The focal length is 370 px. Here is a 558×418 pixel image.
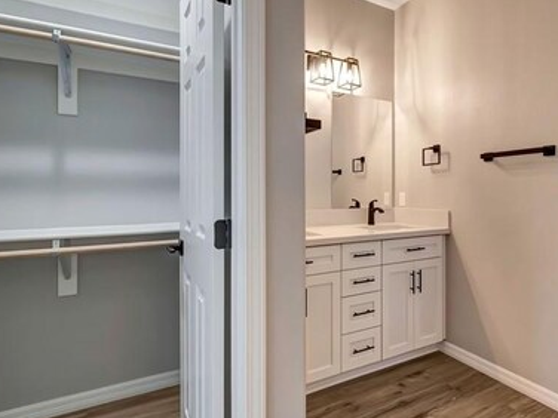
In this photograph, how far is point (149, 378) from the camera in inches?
90.2

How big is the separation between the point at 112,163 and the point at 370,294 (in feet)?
5.55

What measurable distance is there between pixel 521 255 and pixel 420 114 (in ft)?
4.15

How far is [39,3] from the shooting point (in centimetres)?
189

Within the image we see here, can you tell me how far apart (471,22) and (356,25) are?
0.84 metres

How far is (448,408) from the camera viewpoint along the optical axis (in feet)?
6.52

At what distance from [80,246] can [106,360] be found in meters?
0.69

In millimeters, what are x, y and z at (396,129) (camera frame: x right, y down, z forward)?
(1005, -673, 3009)

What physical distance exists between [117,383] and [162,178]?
118 centimetres

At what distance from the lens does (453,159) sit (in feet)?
8.21

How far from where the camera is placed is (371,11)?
9.35 ft

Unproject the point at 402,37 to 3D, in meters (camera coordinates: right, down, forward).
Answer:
(1.02, -1.41, 2.89)

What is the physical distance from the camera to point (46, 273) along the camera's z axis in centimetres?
204

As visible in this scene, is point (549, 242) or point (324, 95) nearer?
point (549, 242)

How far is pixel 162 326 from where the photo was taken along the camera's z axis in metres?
2.32

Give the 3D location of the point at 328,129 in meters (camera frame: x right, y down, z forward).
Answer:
(0.39, -0.61, 2.77)

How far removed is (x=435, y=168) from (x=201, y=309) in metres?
2.05

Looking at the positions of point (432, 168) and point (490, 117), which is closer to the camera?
point (490, 117)

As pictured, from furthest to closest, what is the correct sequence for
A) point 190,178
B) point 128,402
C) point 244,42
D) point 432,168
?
1. point 432,168
2. point 128,402
3. point 190,178
4. point 244,42

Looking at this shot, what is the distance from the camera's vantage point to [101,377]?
2188 mm

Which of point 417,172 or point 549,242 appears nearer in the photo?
point 549,242

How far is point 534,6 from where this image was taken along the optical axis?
1.92 meters

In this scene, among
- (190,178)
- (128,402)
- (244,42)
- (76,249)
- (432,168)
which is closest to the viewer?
(244,42)
